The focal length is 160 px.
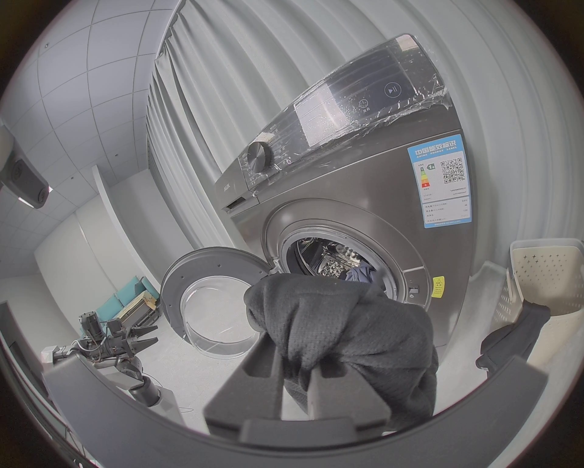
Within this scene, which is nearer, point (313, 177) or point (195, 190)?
point (313, 177)

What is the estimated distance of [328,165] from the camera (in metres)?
0.219

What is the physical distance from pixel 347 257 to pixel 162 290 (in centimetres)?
77.9

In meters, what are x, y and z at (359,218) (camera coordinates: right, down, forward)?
(0.110, -0.024, 0.248)

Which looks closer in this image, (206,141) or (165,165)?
(206,141)

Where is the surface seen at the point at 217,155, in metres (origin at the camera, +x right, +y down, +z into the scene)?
(-0.598, -0.624, 1.119)

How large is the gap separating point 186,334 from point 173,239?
359.2 centimetres

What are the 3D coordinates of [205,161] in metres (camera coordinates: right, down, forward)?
(-0.750, -0.613, 1.182)

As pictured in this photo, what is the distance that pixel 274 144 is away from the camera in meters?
0.253

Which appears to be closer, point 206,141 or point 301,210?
point 301,210

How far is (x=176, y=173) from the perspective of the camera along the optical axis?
1466mm

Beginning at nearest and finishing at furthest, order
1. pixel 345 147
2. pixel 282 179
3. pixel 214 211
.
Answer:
pixel 345 147, pixel 282 179, pixel 214 211

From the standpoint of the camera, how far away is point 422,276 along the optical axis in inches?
8.70

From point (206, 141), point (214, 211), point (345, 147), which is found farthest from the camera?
point (214, 211)

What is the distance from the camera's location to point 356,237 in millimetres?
274

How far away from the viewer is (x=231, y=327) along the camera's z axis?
50.3cm

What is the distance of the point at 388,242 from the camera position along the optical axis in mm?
237

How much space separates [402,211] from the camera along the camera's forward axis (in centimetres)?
19.1

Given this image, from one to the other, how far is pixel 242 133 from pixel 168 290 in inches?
37.68

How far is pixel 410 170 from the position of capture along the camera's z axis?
157 mm

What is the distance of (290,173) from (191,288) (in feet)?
1.499

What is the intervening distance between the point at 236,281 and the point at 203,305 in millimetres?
151

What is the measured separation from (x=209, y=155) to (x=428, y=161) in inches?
57.85
